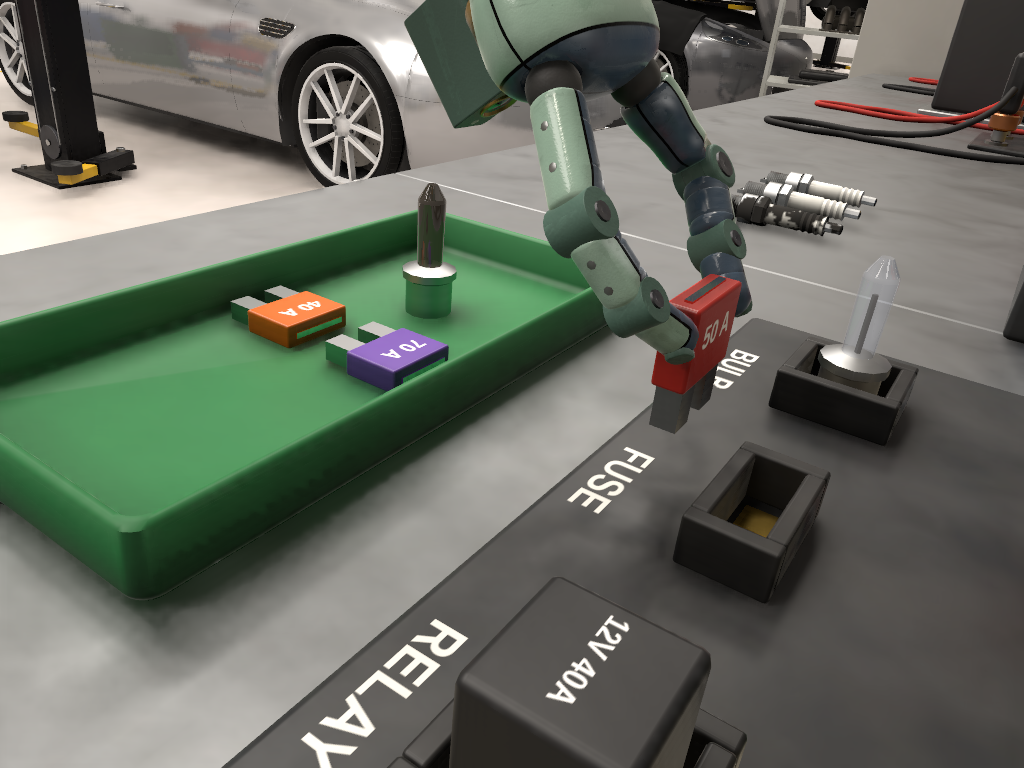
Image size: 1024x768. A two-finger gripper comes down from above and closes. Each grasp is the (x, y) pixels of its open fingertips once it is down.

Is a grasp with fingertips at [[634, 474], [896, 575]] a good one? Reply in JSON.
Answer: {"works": true}

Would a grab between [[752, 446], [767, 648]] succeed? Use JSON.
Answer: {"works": true}

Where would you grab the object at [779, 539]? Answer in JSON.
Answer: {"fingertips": [[666, 490], [847, 569]]}

